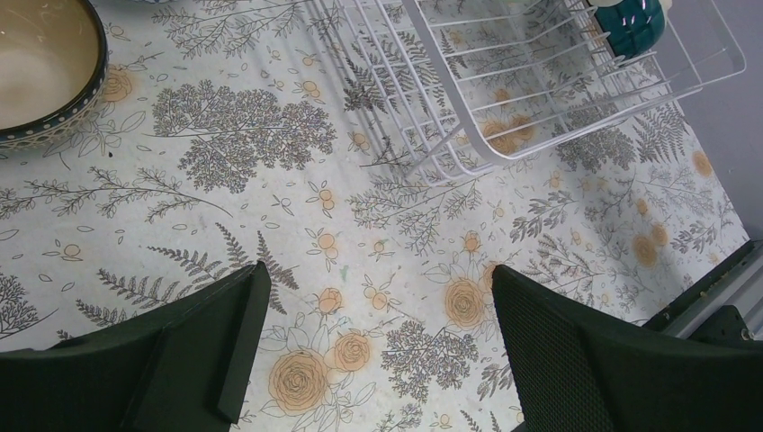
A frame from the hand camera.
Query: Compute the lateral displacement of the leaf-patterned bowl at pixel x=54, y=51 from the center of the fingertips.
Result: My estimate is 20.5 centimetres left.
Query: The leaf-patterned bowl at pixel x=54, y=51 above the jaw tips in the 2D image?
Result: Yes.
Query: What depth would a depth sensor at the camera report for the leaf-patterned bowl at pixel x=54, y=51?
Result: Approximately 24.1 centimetres.
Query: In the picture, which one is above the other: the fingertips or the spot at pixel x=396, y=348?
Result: The fingertips appear above the spot at pixel x=396, y=348 in the picture.
